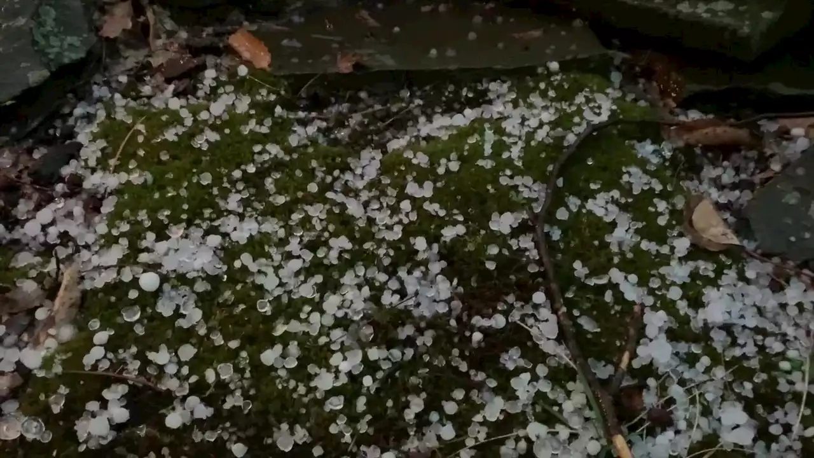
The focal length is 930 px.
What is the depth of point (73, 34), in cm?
54.8
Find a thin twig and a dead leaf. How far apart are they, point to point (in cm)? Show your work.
Thin twig: pixel (117, 376), depth ≈ 45.8 cm
Dead leaf: pixel (711, 135), depth ≈ 55.4 cm
Gap in the image plane ≈ 34.8 cm
Depth gap = 55.4 - 45.8 = 9.6 cm
Total distance = sqrt(gap in the image plane^2 + depth gap^2) = sqrt(34.8^2 + 9.6^2) = 36.1 cm
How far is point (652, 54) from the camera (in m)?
0.582
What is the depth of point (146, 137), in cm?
53.0
